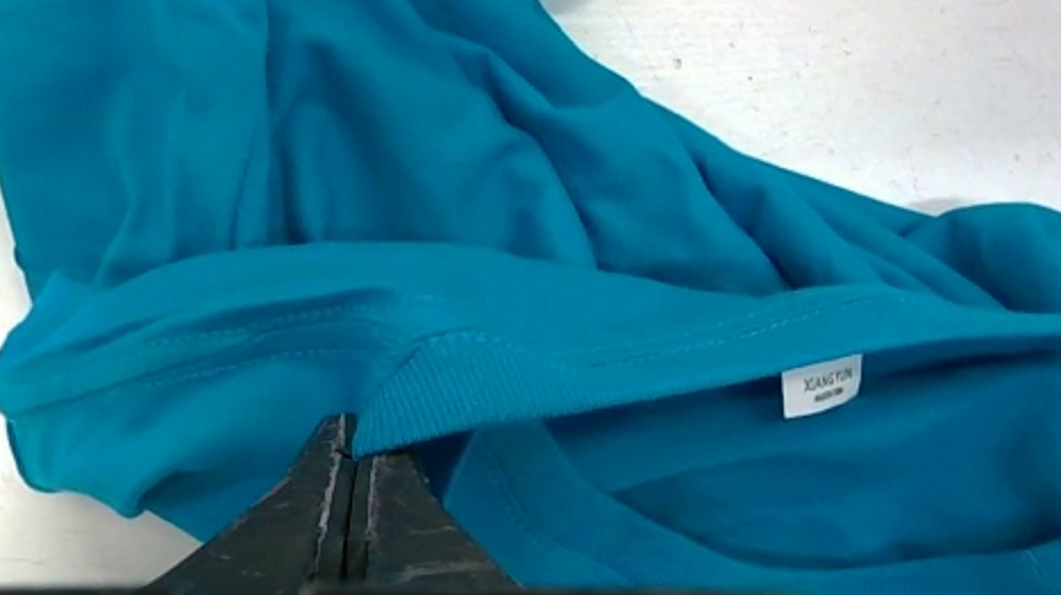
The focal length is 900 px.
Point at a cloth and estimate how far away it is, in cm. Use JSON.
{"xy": [316, 171], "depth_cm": 21.7}
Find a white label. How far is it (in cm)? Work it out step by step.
Position in the image: (821, 387)
Edges: (784, 396), (860, 379)
Size in pixels = sqrt((860 - 784)**2 + (396 - 379)**2) = 78 px
Actual size ~ 1.8 cm
Distance from the camera = focal length * actual size / size in pixels = 900 * 1.8 / 78 = 20.8 cm
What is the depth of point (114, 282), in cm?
22.5
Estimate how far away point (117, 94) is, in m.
0.210
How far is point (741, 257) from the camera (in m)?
0.221
